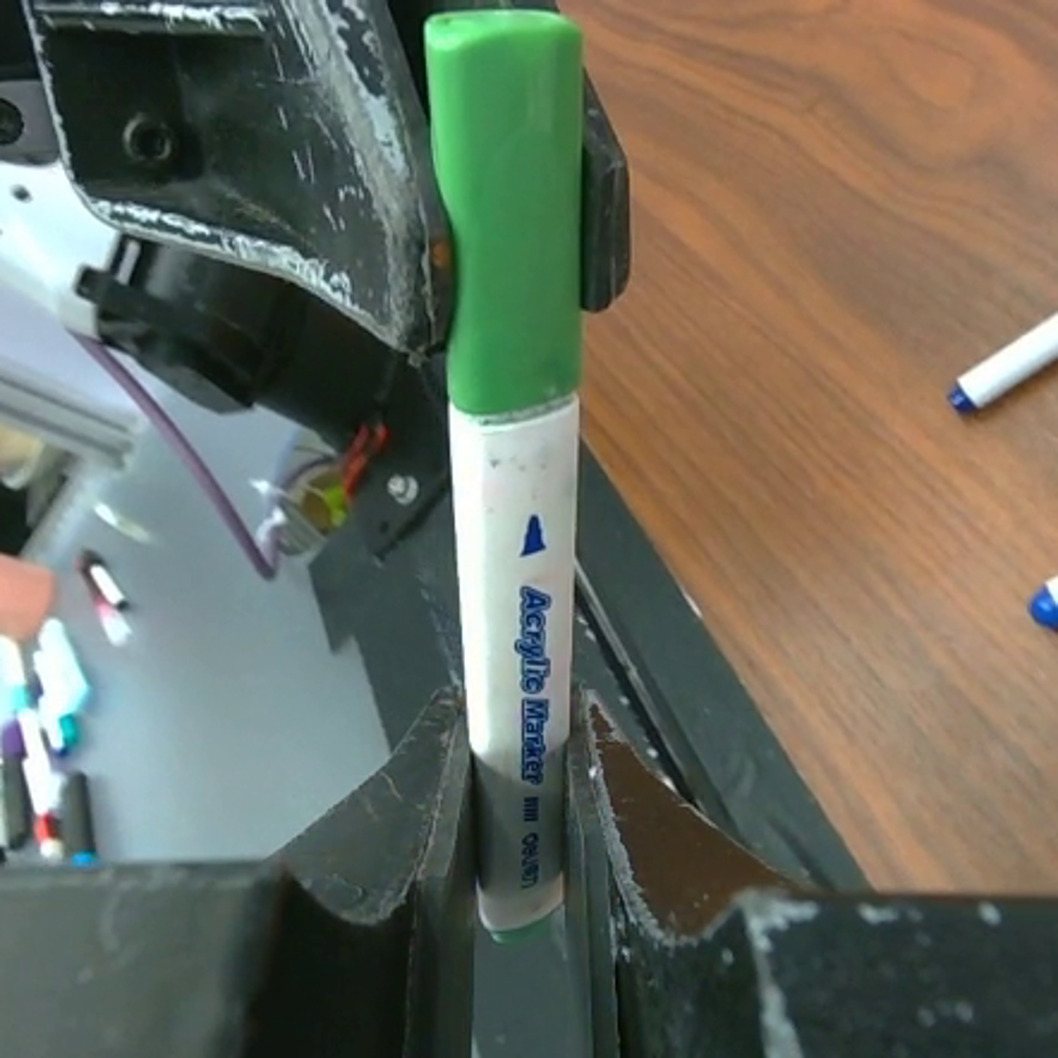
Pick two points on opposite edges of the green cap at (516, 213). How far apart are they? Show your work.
Real size ≈ 1.1 cm
Edges: (448, 213), (580, 213)
Size in the image = 580 − 448 = 132 px
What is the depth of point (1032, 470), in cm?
25.0
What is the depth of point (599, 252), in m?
0.079
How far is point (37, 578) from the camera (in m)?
0.783
